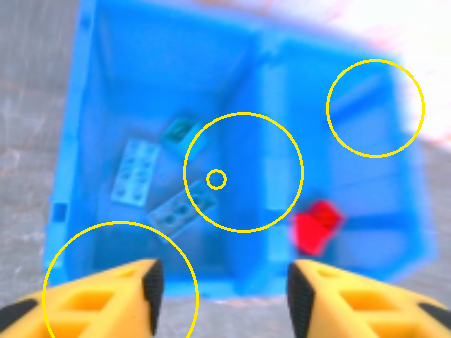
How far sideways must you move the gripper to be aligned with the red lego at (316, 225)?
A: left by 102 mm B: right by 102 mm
B
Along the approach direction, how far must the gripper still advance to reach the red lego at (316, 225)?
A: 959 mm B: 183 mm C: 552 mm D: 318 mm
B
